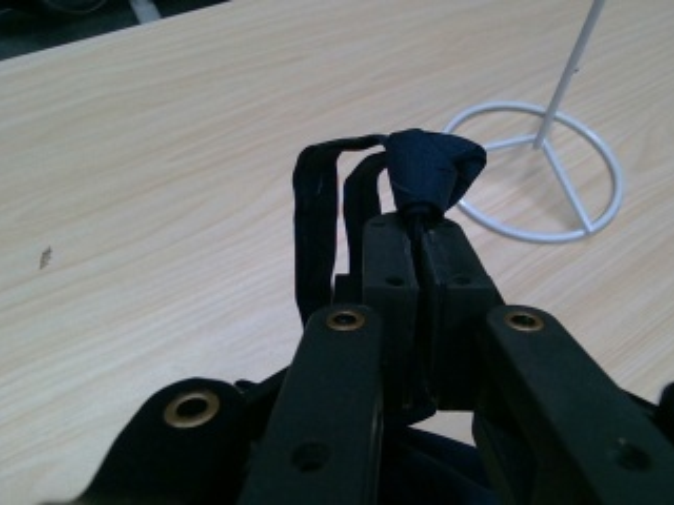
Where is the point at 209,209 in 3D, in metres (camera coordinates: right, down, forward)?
(-0.085, -0.029, 0.317)

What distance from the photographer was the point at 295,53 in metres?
0.41

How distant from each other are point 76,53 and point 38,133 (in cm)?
9.8

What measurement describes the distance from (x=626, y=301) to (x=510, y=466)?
0.25 m

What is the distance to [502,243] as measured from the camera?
0.30 metres

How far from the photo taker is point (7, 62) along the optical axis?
405mm

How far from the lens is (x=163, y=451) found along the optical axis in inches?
2.22

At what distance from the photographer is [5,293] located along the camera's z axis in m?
0.28

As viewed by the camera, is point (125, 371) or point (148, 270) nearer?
point (125, 371)

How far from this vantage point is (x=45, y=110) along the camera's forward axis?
1.220 ft

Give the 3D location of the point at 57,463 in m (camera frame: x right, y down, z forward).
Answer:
(-0.135, 0.103, 0.233)

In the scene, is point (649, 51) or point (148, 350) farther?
point (649, 51)

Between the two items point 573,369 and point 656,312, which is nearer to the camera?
point 573,369

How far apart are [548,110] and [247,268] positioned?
0.23 meters

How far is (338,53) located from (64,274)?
0.921 feet

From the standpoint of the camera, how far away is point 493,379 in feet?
0.25

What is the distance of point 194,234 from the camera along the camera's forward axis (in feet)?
1.00

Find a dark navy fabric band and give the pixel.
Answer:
(437,163)
